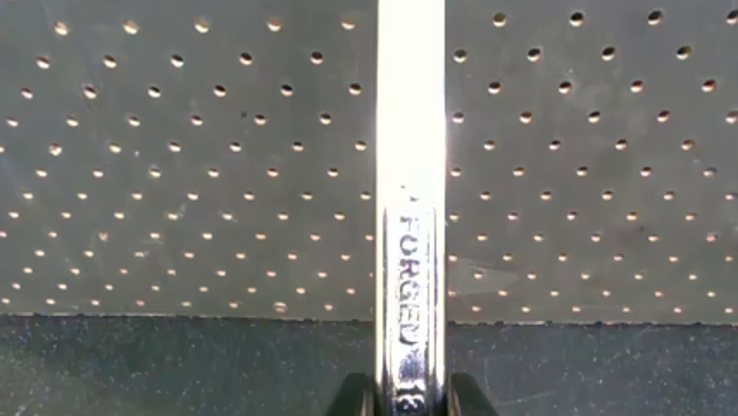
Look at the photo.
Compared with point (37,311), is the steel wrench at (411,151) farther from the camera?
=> No
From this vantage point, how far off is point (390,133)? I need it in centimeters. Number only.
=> 8.5
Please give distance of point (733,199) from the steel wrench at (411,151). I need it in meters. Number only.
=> 0.209
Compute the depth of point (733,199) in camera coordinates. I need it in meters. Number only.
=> 0.230
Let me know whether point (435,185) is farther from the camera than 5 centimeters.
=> Yes
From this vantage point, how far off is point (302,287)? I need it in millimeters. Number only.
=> 291
